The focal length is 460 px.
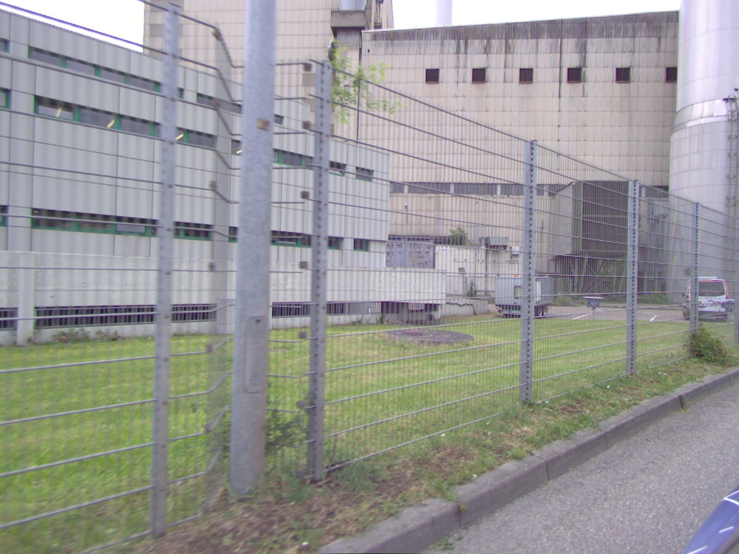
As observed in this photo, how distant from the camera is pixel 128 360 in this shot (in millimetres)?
9703

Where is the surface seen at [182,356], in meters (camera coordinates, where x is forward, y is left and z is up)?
(10.16, 4.14, -1.69)

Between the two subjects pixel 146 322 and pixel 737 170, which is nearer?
pixel 146 322

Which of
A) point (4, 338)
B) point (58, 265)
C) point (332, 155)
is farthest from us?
point (4, 338)

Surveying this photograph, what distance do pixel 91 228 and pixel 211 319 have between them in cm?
775

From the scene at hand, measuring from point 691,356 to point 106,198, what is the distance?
19.6m

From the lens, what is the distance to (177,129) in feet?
7.45

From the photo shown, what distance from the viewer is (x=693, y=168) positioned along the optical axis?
4046cm

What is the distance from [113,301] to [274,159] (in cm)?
1412

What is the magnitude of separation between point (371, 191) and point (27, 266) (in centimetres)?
2581

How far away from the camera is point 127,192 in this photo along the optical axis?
18834 mm

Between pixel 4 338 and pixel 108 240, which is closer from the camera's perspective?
pixel 4 338

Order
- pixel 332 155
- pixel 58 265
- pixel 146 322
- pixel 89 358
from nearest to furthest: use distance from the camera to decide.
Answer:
pixel 58 265 → pixel 332 155 → pixel 89 358 → pixel 146 322

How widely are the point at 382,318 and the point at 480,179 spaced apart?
105 ft

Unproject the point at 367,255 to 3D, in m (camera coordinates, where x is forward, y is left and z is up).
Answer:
(27.26, 0.09, 1.24)

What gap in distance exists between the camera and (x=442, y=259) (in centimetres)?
4530

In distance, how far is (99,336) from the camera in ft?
46.9

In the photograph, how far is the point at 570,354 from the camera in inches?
350

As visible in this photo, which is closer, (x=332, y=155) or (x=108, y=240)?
(x=332, y=155)

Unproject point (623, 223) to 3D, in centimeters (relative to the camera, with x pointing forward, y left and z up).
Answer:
(567, -315, 64)

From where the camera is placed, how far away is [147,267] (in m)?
2.16

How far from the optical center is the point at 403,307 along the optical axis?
22476 mm

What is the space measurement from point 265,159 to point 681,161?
163 feet
